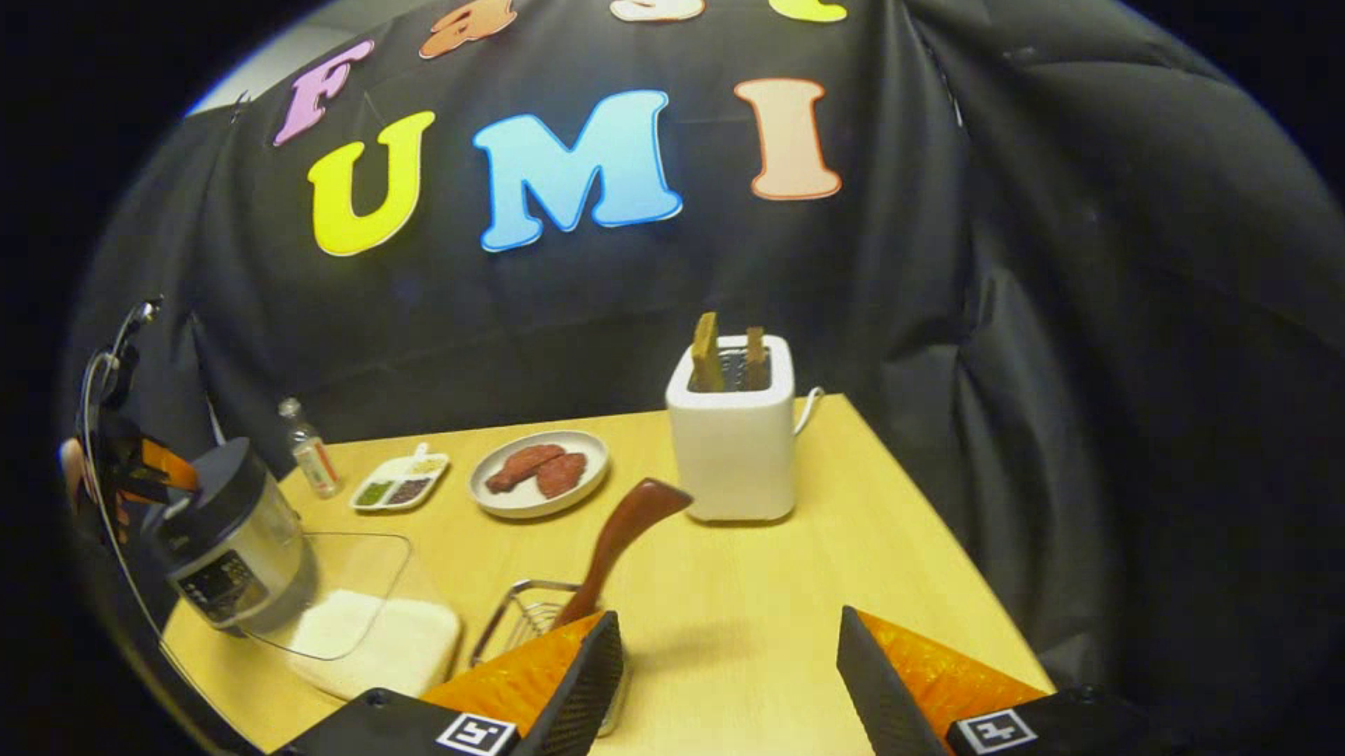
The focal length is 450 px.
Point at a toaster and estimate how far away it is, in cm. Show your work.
Pixel: (734, 447)
Opposite edges: (672, 428), (792, 427)
Apparent size = sqrt((792 - 672)^2 + (428 - 427)^2) = 120 px
Physical size: about 11.5 cm
Depth = focal length * physical size / apparent size = 450 * 11.5 / 120 = 43.1 cm
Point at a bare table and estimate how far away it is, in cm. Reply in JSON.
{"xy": [751, 706], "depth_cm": 26.7}
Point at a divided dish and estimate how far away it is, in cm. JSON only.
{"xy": [398, 485], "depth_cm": 56.3}
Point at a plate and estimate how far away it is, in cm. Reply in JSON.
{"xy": [541, 472], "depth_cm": 57.8}
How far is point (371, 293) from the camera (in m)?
0.625
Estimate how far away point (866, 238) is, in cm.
72.5
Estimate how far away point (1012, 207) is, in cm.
58.4
